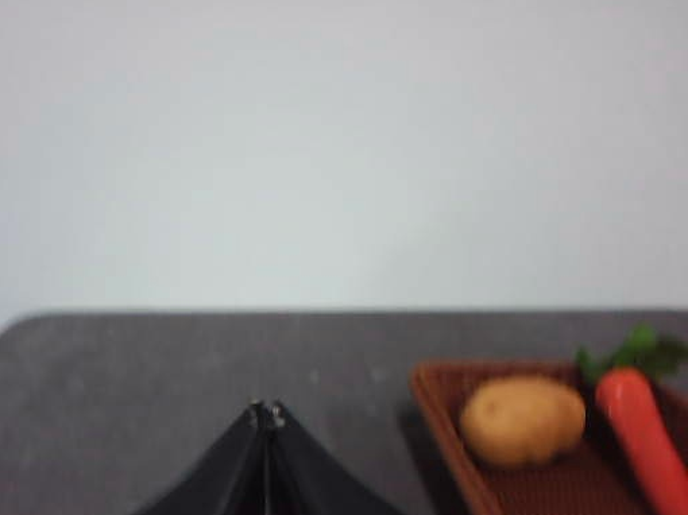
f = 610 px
For a person standing where the camera is and facing the same way, which hand, left or right, is nearer to the potato?
A: left
B: right
-> B
For a narrow frame that holds only half the photo, left or right, which half should go in so the part of the tray at (587, 496) is included?
A: right
B: left
-> A
Does the left side of the frame lie nearer to the potato than the right side does?
A: yes
B: no
-> B
After spinning the image half a turn, is the tray at (587, 496) on the left-hand side?
A: no
B: yes
-> B
